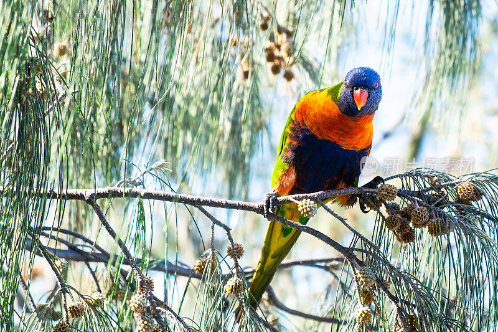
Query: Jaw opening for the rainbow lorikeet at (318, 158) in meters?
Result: 0.080 meters
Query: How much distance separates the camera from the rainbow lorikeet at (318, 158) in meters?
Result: 0.636 meters
